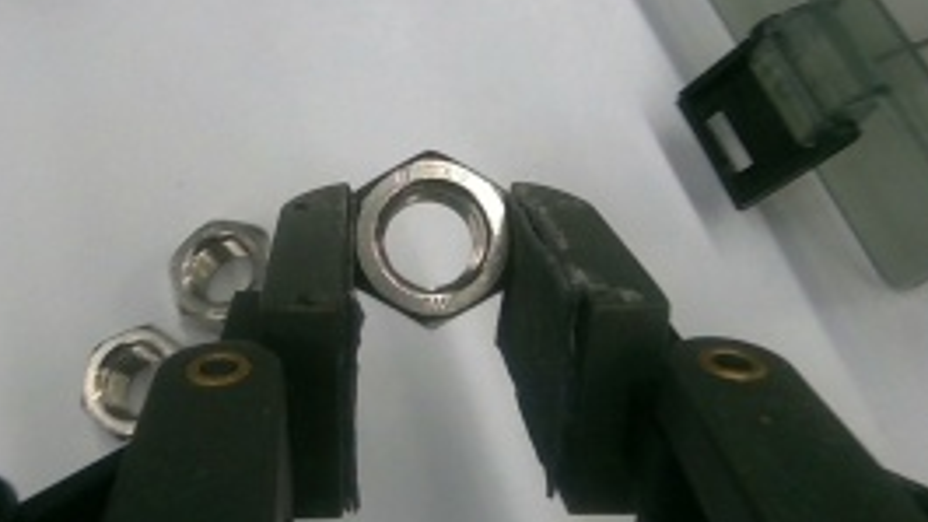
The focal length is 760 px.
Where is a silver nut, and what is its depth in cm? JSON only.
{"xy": [127, 355], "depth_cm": 14.9}
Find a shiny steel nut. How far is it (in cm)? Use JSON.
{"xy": [432, 176], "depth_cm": 9.6}
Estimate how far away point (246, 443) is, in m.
0.062
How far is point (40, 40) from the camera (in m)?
0.189
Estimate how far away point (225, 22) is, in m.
0.184
